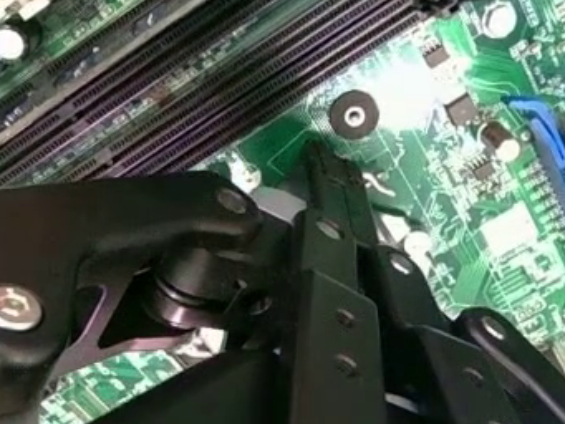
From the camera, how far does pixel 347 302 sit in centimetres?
9.9

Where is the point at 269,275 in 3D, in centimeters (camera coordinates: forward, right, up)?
(11.6, -0.2, -1.1)

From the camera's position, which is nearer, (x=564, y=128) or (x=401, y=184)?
(x=564, y=128)

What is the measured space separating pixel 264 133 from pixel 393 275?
50 mm

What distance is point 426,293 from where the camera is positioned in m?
0.125

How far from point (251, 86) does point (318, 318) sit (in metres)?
0.070

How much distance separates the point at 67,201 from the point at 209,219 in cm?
2.4

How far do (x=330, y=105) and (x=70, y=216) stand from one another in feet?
0.258

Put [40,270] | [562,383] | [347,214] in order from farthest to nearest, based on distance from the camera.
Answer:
[347,214] > [562,383] > [40,270]

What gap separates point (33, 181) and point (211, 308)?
0.204ft

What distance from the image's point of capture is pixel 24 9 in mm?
116

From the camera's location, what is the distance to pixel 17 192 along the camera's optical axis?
0.299 feet

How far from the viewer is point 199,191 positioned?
0.377 feet

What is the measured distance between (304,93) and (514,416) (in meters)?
0.083

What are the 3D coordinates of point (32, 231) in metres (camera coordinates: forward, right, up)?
(0.086, -0.033, -0.003)

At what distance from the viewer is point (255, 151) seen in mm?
157

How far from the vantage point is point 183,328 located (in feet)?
0.368

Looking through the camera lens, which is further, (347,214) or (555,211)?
(555,211)

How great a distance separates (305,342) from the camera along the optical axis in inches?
3.37

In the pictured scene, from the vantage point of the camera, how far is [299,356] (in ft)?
0.271

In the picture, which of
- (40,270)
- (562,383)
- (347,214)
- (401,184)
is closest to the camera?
(40,270)

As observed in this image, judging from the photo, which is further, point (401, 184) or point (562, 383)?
point (401, 184)

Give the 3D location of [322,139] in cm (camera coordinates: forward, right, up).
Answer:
(15.8, 0.9, 1.7)
